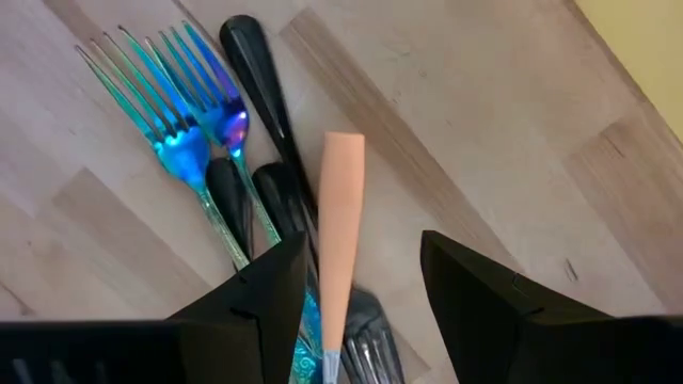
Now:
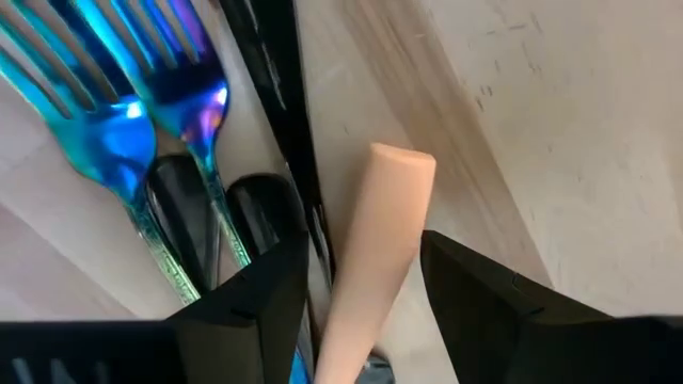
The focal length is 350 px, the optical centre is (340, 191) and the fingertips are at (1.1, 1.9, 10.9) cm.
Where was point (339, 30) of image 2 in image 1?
[302, 71]
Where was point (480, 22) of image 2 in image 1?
[381, 54]
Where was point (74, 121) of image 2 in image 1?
[165, 143]
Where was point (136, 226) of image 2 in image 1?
[202, 210]
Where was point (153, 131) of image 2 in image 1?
[207, 145]
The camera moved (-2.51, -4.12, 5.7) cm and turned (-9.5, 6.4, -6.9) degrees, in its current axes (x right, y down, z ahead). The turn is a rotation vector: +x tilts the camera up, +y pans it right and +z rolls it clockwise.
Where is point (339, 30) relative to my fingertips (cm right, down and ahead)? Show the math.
Match in image 1: (302, 71)
Lens distortion: small
Corrected for the turn = (302, 71) rotated by (9.5, -6.4, 6.9) degrees = (277, -8)
Parallax in x = 277 - 339 = -62 px
Pixels from centre = 277 - 340 = -63 px
Depth = (focal length · move right - pixels from centre · move ahead) / parallax = (350 · (-2.51) - (-63) · 5.7) / (-62) = (-878.5 - (-359.1)) / (-62) = -519.4 / (-62) = 8.4 cm
Right of the camera = (x - centre x) · depth / focal length = (339 - 340) · 8.4 / 350 = 0.0 cm
Down from the camera = (y - centre y) · depth / focal length = (30 - 191) · 8.4 / 350 = -3.9 cm
From the fingertips = (right, down, depth) - fingertips = (0.0, -3.9, 8.4) - (1.1, 1.9, 10.9) = (-1.1, -5.8, -2.5) cm
Between the fingers? no
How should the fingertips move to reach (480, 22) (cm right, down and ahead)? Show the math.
Match in image 1: (381, 54)
Lens distortion: small
Corrected for the turn = (381, 54) rotated by (9.5, -6.4, 6.9) degrees = (364, -12)
Parallax in x = 364 - 480 = -116 px
Pixels from centre = 364 - 340 = 24 px
Depth = (focal length · move right - pixels from centre · move ahead) / parallax = (350 · (-2.51) - 24 · 5.7) / (-116) = (-878.5 - 136.8) / (-116) = -1015.3 / (-116) = 8.8 cm
Right of the camera = (x - centre x) · depth / focal length = (480 - 340) · 8.8 / 350 = 3.5 cm
Down from the camera = (y - centre y) · depth / focal length = (22 - 191) · 8.8 / 350 = -4.2 cm
From the fingertips = (right, down, depth) - fingertips = (3.5, -4.2, 8.8) - (1.1, 1.9, 10.9) = (2.4, -6.1, -2.1) cm
Between the fingers? no
